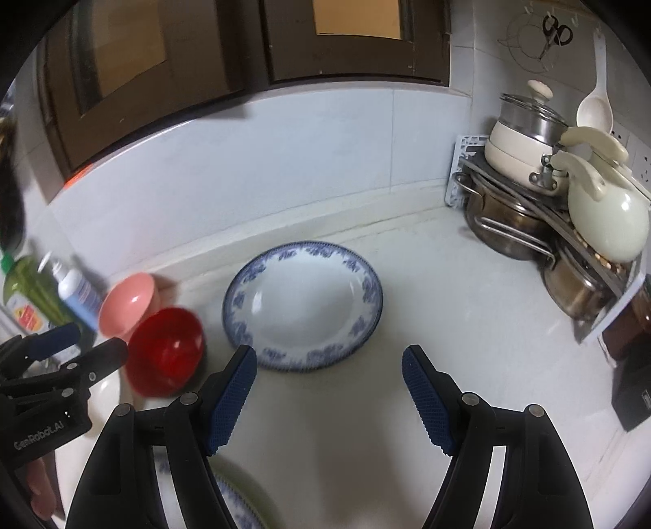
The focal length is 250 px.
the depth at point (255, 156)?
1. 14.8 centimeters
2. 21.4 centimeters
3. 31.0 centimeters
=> 3
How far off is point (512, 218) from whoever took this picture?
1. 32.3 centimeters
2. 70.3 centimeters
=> 1
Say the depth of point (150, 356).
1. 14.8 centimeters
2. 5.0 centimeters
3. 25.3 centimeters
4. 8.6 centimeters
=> 3
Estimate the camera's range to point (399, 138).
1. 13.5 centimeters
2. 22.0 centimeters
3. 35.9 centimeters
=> 3
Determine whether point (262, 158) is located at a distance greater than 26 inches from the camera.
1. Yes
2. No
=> 2
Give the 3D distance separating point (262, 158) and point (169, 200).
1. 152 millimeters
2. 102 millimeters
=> 1
